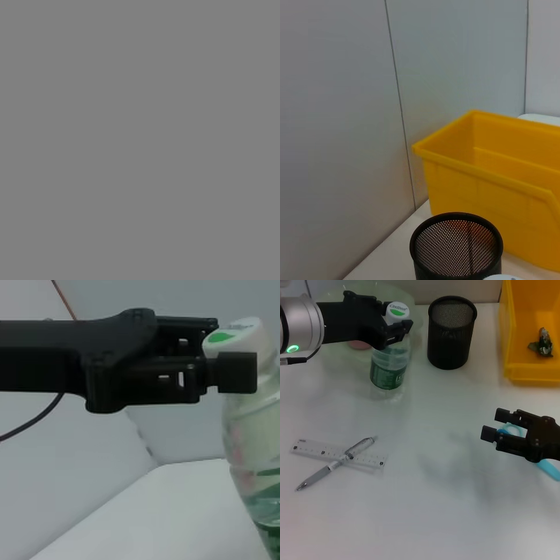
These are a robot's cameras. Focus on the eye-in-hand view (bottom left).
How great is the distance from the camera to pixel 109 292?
856 millimetres

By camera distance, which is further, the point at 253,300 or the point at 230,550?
the point at 253,300

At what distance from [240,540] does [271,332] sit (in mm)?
210

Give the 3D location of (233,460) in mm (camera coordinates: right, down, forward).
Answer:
(50, 22, 374)

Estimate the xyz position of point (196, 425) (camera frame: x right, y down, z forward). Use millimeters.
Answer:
(70, 7, 865)

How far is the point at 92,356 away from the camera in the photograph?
34.5cm

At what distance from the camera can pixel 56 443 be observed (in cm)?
93.1

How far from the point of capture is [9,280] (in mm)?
919

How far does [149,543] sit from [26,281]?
41.1 centimetres

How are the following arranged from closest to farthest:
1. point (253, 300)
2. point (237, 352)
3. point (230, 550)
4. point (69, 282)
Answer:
1. point (237, 352)
2. point (230, 550)
3. point (253, 300)
4. point (69, 282)

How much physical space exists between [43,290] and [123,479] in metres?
0.281

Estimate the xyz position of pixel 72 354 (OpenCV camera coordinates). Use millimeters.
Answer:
(-35, -33, 355)

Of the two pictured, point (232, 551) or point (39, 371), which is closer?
point (39, 371)

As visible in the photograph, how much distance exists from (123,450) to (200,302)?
0.307 m

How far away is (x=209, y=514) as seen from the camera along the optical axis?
0.697 meters

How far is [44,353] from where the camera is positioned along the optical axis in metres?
0.359

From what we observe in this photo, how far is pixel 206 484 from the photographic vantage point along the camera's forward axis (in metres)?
0.792

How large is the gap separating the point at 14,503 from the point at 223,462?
27.5cm

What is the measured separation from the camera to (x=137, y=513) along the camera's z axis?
0.829 m

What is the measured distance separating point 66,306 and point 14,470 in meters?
0.234

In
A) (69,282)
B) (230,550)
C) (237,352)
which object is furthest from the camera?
(69,282)

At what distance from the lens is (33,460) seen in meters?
0.915
